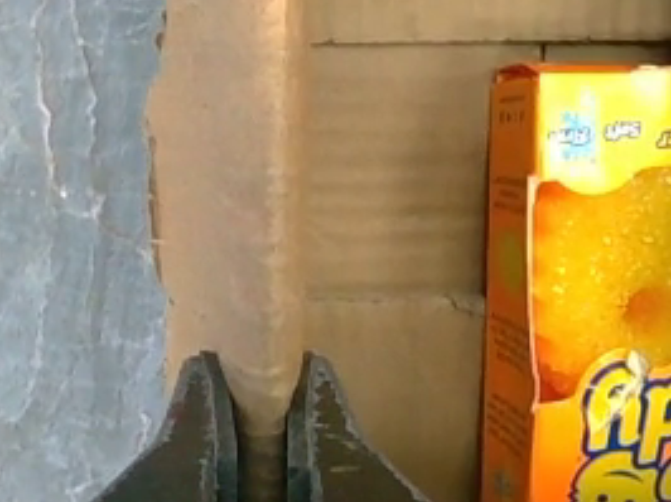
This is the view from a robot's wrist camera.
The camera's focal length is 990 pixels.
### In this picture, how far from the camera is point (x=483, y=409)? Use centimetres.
29.4 cm

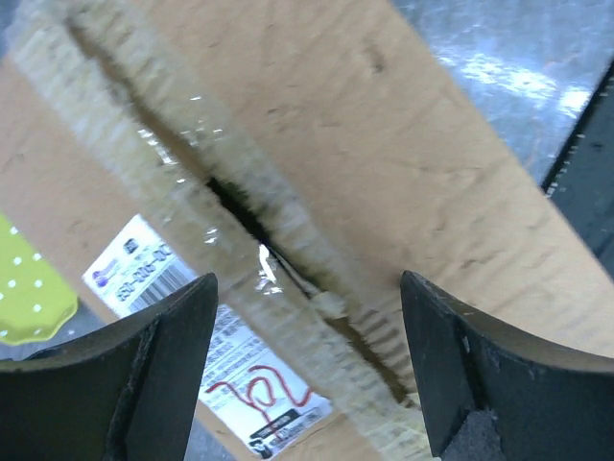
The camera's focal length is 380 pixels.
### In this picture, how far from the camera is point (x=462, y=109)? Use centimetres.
13.7 cm

